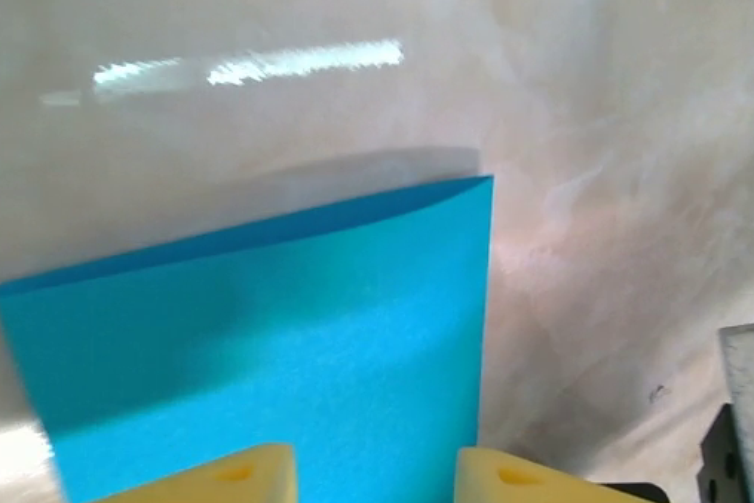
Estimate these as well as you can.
Operator: Where in the image do you see the flat paper, and how far from the camera (in meters)? If something is missing from the image, reply missing.
Robot: column 294, row 330, 0.11 m
